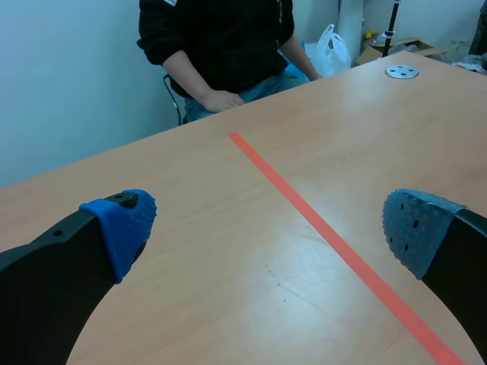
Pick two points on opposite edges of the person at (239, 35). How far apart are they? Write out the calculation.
Actual span ≈ 47.4 cm
Endpoints: (155, 65), (293, 17)
Span in the image = √((293 - 155)² + (65 - 17)²) = 146 px
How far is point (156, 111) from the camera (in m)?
1.099
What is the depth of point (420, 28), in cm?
232.5
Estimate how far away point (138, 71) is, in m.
0.979
